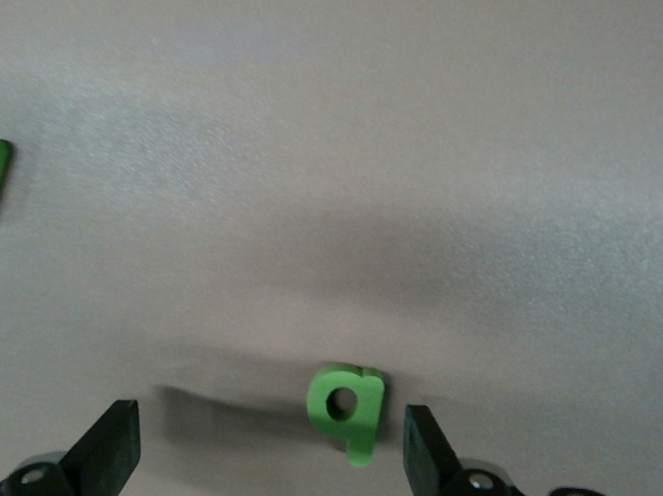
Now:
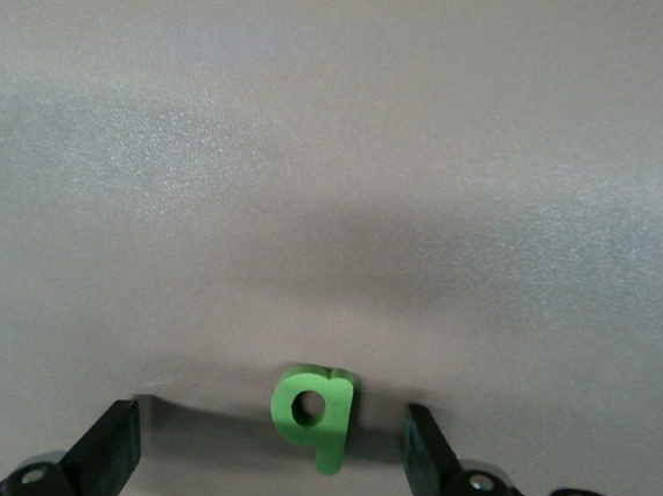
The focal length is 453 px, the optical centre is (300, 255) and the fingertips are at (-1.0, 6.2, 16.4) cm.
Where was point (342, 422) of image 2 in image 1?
[373, 416]
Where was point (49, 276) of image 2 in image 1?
[100, 278]
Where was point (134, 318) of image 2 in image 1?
[178, 318]
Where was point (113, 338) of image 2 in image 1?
[158, 336]
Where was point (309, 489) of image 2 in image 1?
[338, 479]
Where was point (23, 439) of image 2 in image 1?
[70, 430]
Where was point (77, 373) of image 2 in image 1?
[123, 369]
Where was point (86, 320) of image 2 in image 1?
[134, 320]
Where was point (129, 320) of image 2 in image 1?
[174, 320]
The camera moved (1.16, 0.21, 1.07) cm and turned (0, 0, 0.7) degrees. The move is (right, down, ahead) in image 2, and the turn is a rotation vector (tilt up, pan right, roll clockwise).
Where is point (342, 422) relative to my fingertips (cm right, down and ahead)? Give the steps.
In image 1: (373, 416)
Lens distortion: small
Corrected for the turn = (373, 416) rotated by (0, 0, -0.7) degrees = (375, 415)
Disparity in x = 375 - 342 = 33 px
Pixels from centre = 375 - 300 = 75 px
Depth = (focal length × move right - pixels from centre × move ahead) / disparity = (453 × 1.16 - 75 × 1.07) / 33 = (525.48 - 80.25) / 33 = 445.23 / 33 = 13.5 cm
Right of the camera = (x - centre x) × depth / focal length = (342 - 300) × 13.5 / 453 = 1.3 cm
Down from the camera = (y - centre y) × depth / focal length = (422 - 255) × 13.5 / 453 = 5.0 cm
Offset = (right, down, depth) - fingertips = (1.3, 5.0, 13.5) - (-1.0, 6.2, 16.4) = (2.3, -1.2, -2.9) cm
Would closing now pinch that exact spot? maybe
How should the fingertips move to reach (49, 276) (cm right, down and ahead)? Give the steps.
In image 1: (100, 278)
Lens distortion: small
Corrected for the turn = (100, 278) rotated by (0, 0, -0.7) degrees = (100, 280)
Disparity in x = 100 - 49 = 51 px
Pixels from centre = 100 - 300 = -200 px
Depth = (focal length × move right - pixels from centre × move ahead) / disparity = (453 × 1.16 - (-200) × 1.07) / 51 = (525.48 - (-214)) / 51 = 739.48 / 51 = 14.5 cm
Right of the camera = (x - centre x) × depth / focal length = (49 - 300) × 14.5 / 453 = -8.0 cm
Down from the camera = (y - centre y) × depth / focal length = (276 - 255) × 14.5 / 453 = 0.7 cm
Offset = (right, down, depth) - fingertips = (-8.0, 0.7, 14.5) - (-1.0, 6.2, 16.4) = (-7.0, -5.5, -1.9) cm
Would closing now pinch that exact spot? no
